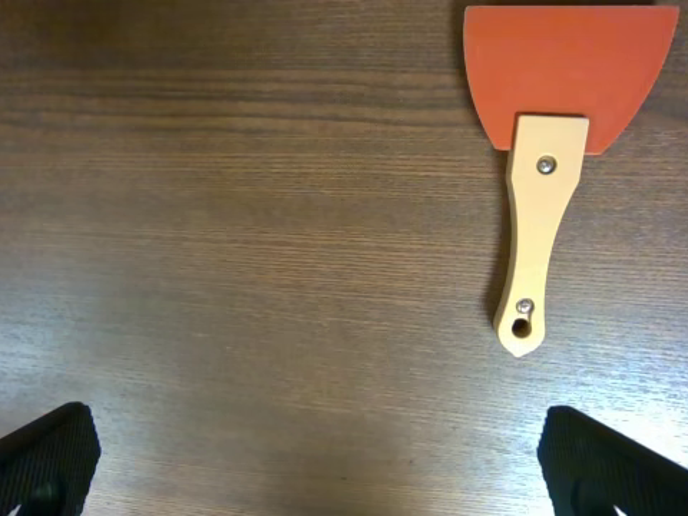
So how far is pixel (445, 92) from pixel (287, 134) in centimeters? 9.3
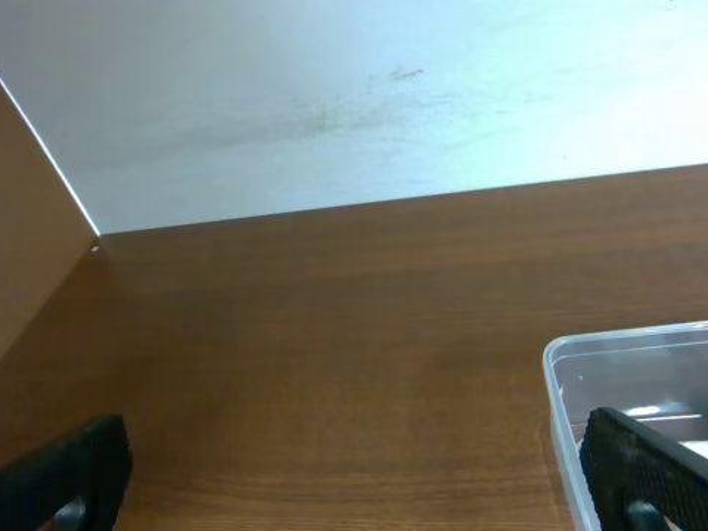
So how far is pixel (699, 298) from pixel (469, 378) in centimeters? 23.3
